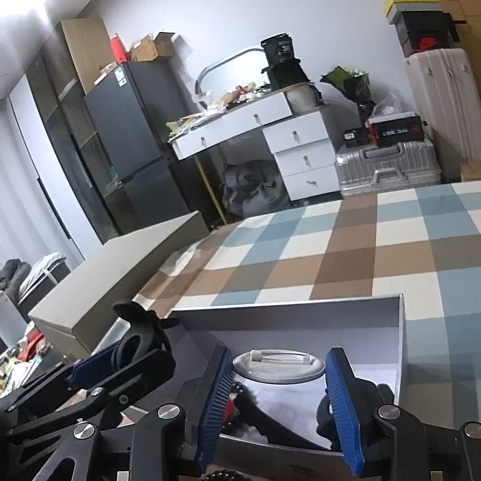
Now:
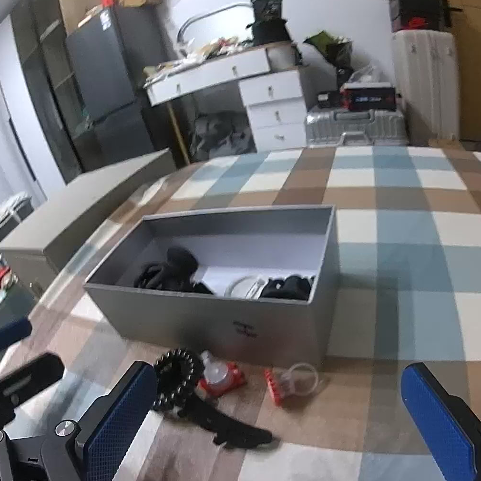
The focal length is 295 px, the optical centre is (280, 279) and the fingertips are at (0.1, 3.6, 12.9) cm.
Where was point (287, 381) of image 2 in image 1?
out of view
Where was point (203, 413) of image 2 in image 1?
out of view
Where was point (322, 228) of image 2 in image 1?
[391, 321]
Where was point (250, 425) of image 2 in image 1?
out of view
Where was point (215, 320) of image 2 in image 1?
[270, 462]
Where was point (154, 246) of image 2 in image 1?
[189, 340]
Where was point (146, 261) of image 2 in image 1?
[185, 373]
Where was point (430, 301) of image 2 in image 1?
out of view
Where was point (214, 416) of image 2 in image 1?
out of view
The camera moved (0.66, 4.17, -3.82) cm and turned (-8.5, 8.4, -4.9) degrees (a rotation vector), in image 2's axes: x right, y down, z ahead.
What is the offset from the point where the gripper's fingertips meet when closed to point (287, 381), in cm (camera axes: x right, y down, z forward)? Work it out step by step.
Same point in image 1: out of view, so can't triangulate
Estimated depth ~ 16.4 cm
Right of the camera ~ 0.4 cm
Down from the camera ~ 6.0 cm
Offset = (right, down, depth) - fingertips = (0.4, 6.0, 16.4) - (0.1, 3.6, 12.9) = (0.3, 2.4, 3.5) cm
Is that point where the fingertips would close? no
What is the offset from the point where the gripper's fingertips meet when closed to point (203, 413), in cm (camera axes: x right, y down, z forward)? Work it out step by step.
Same point in image 1: out of view, so can't triangulate
Estimated depth ~ 16.0 cm
Right of the camera ~ -4.6 cm
Down from the camera ~ 8.1 cm
Offset = (right, down, depth) - fingertips = (-4.6, 8.1, 16.0) - (0.1, 3.6, 12.9) = (-4.7, 4.5, 3.1) cm
Is that point where the fingertips would close? no
